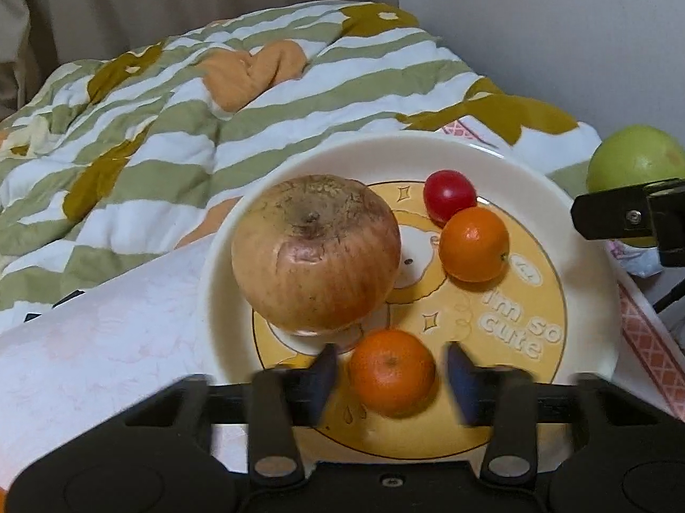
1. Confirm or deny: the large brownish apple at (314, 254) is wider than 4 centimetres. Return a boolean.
True
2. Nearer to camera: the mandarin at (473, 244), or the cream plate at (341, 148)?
The mandarin
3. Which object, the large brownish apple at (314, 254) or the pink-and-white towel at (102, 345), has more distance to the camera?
The pink-and-white towel
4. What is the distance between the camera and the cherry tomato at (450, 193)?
21 centimetres
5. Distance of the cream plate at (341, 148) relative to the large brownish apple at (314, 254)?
11 centimetres
